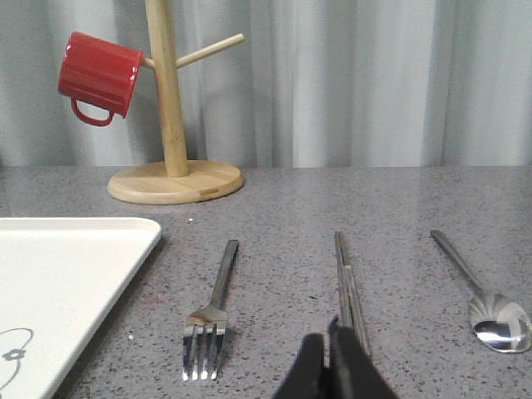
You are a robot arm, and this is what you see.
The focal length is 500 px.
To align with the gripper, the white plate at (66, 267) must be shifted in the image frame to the right.
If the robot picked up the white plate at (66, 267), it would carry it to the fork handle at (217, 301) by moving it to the right in the frame.
